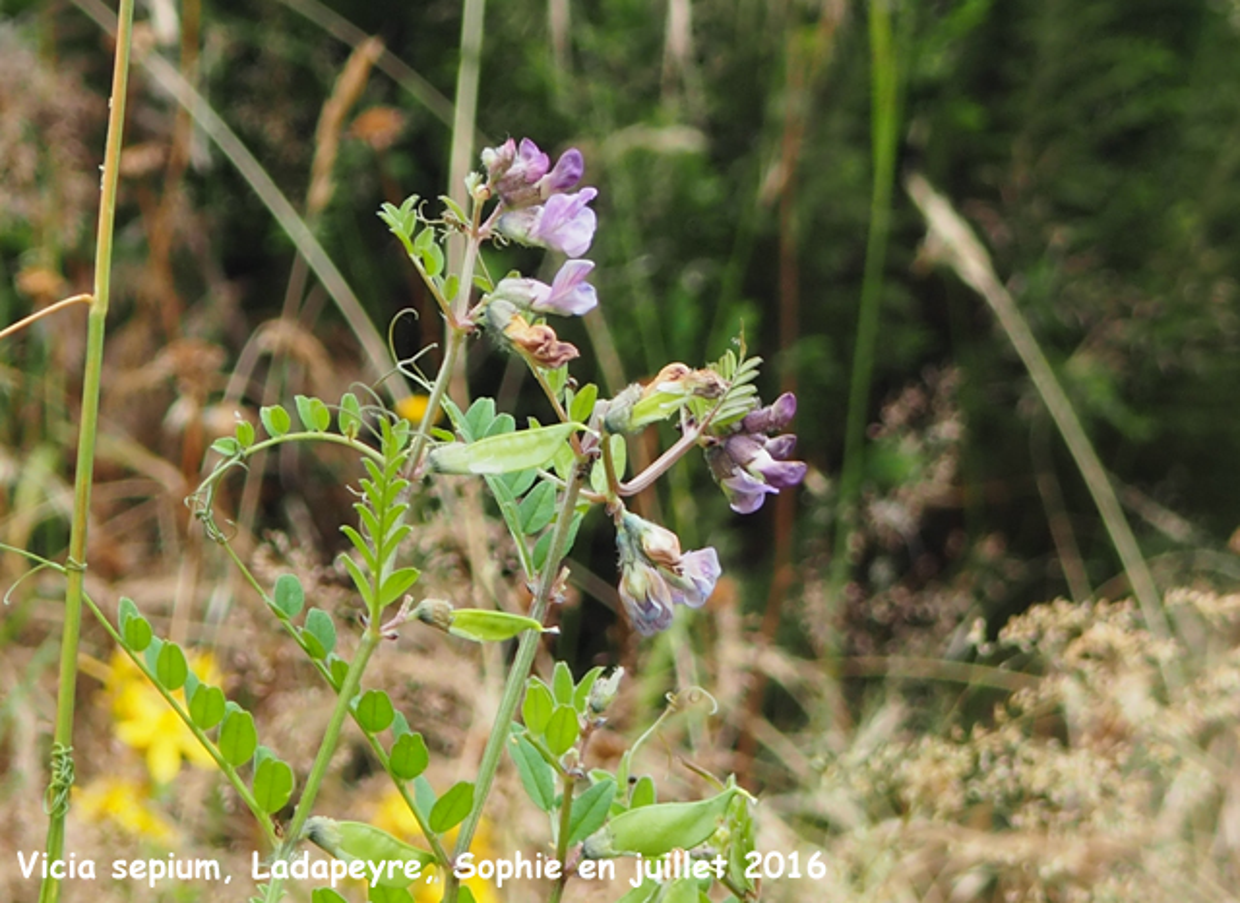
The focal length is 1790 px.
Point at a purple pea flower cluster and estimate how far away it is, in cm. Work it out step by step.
Position in the image: (545, 229)
Edge pixels: (535, 144), (543, 367)
Size in pixels = √((543 − 535)² + (367 − 144)²) = 223 px
Real size ≈ 3.6 cm
Distance = focal length × real size ÷ size in pixels = 1790 × 3.6 ÷ 223 = 28.9 cm
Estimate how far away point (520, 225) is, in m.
0.294
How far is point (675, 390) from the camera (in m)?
0.280
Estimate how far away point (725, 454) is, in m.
0.292
